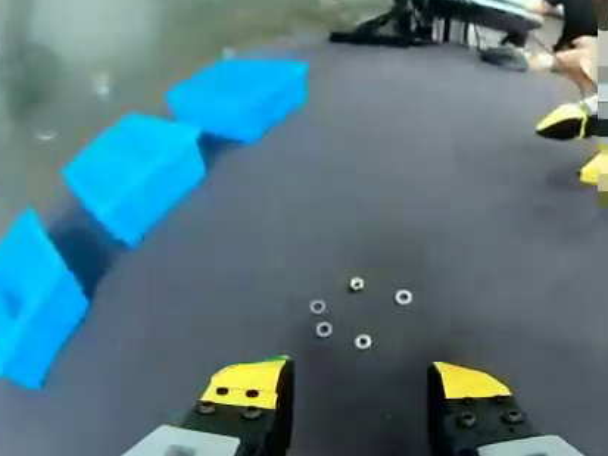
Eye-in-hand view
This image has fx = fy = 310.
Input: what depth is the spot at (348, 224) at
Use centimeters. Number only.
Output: 23.5
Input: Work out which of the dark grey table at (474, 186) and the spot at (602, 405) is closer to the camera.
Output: spot at (602, 405)
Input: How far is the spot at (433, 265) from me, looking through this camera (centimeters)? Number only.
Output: 19.8
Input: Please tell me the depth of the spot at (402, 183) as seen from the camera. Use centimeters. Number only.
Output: 25.7
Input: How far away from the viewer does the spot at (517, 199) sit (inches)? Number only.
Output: 8.8
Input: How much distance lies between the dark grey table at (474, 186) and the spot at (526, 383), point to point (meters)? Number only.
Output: 0.173
